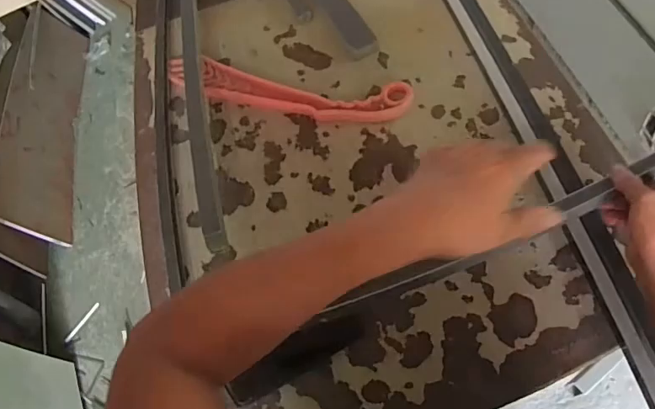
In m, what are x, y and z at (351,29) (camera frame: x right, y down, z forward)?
(0.032, -0.255, 0.728)

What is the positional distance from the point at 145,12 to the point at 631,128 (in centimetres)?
81.1

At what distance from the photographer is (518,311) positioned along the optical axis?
518mm

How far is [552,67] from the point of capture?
2.110 ft

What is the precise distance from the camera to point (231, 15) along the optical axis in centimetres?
80.0

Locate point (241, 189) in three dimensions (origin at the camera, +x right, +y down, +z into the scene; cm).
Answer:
(-10.6, -1.5, 64.1)

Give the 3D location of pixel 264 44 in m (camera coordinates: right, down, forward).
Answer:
(-0.100, -0.236, 0.756)

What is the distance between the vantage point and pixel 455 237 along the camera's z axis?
0.34 m

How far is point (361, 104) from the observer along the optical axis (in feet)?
2.13

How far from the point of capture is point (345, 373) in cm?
52.3

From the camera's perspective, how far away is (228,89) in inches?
27.82

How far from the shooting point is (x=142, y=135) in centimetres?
70.4

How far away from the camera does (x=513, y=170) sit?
0.36m
